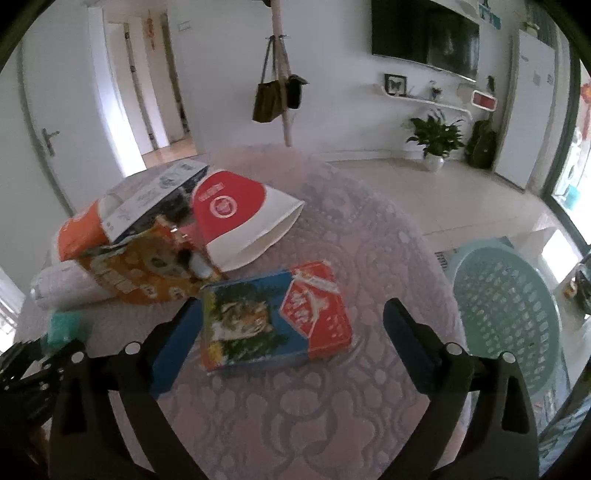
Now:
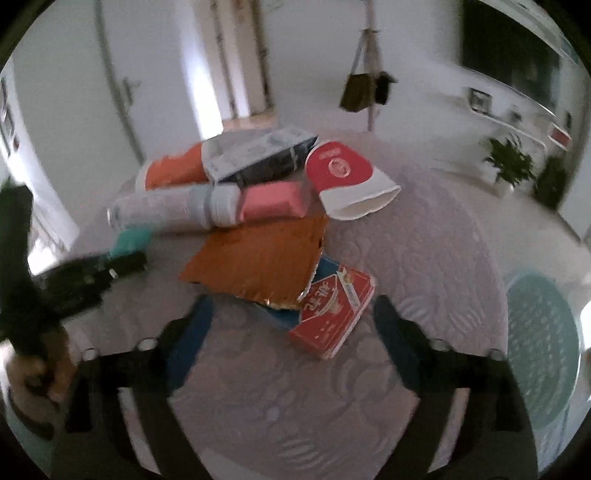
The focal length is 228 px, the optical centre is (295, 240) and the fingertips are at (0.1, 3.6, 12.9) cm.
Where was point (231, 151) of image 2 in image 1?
[126, 202]
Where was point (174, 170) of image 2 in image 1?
[78, 234]
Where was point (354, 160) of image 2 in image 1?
[241, 191]
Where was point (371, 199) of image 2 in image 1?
[267, 234]
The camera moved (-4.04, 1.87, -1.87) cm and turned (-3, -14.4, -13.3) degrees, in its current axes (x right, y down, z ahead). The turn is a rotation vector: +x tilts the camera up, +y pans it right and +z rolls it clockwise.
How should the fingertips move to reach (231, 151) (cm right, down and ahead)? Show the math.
Same point in image 1: (126, 202)
Lens distortion: too large to triangulate
Depth: about 25.5 cm
Right of the camera: about -7.9 cm
Down from the camera: about -10.9 cm
From the fingertips = (right, down, depth) - fingertips = (-7.9, -10.9, 25.5) - (0.1, 3.6, 12.9) = (-8.0, -14.5, 12.6) cm
If I closed now, would that point be between the fingertips? no
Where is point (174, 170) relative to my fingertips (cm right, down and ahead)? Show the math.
Same point in image 1: (78, 234)
Lens distortion: too large to triangulate
Depth: about 25.4 cm
Right of the camera: about -15.6 cm
Down from the camera: about -9.1 cm
From the fingertips = (right, down, depth) - fingertips = (-15.6, -9.1, 25.4) - (0.1, 3.6, 12.9) = (-15.7, -12.7, 12.5) cm
If I closed now, would that point be between the fingertips? no
